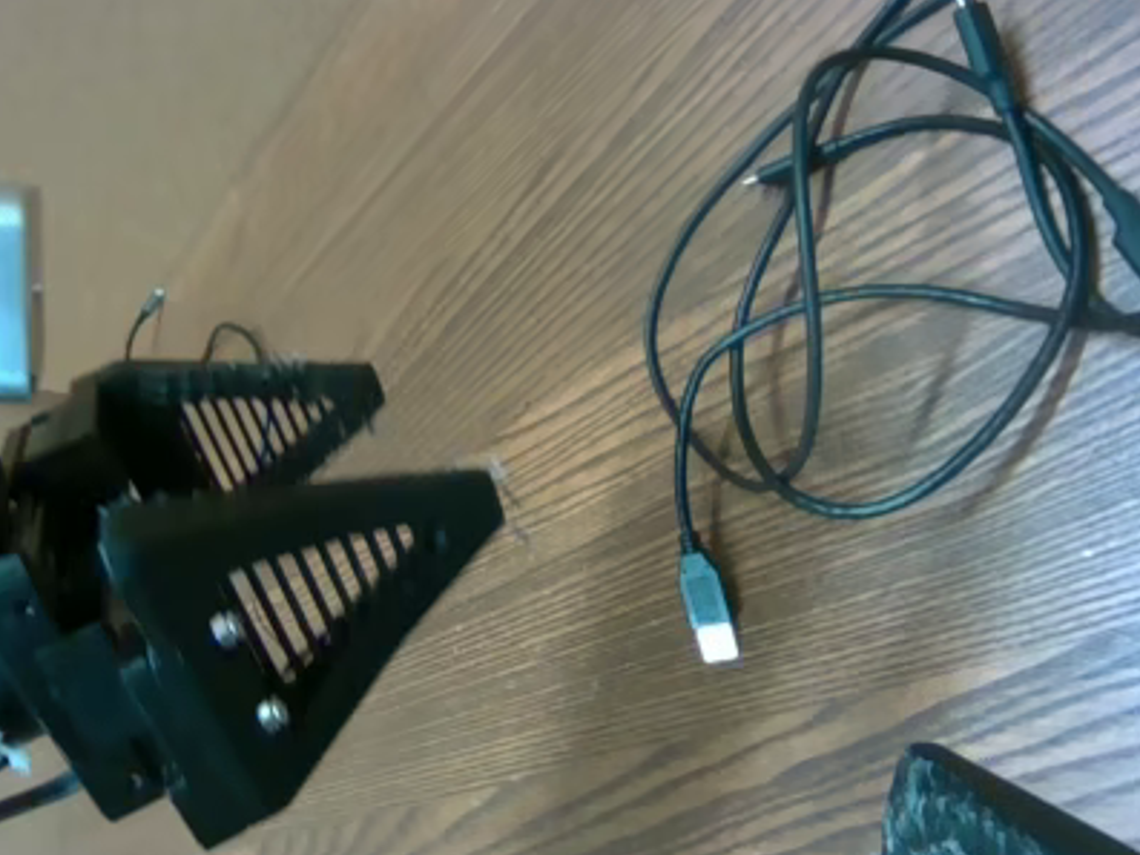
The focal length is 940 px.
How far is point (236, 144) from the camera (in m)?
0.783
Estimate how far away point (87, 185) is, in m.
0.806
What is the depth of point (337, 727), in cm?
18.8
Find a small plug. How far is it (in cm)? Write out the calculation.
Location: (704, 592)
Edges: (691, 553), (722, 660)
Size in the image = √((722 − 691)² + (660 − 553)²) = 111 px
Physical size ≈ 4.2 cm
Depth = focal length × physical size / size in the image = 940 × 4.2 / 111 = 35.6 cm
